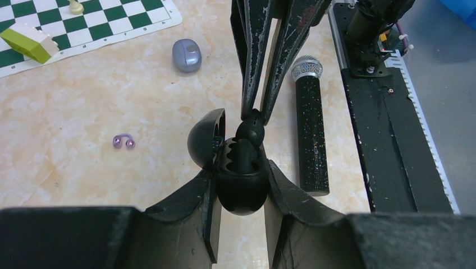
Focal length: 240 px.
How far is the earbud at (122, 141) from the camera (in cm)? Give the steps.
Physical size ≈ 2.9 cm
Edge pixels: (113, 141), (134, 141)
Size in pixels = 134 − 113 = 21 px
Depth = focal length × physical size / size in pixels = 240 × 2.9 / 21 = 33.1 cm
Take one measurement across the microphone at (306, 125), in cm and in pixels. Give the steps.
Physical size ≈ 3.7 cm
Edge pixels: (297, 126), (323, 125)
Size in pixels = √((323 − 297)² + (126 − 125)²) = 26 px
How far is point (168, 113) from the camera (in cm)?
38.7
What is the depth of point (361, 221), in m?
0.03
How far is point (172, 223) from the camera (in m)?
0.04
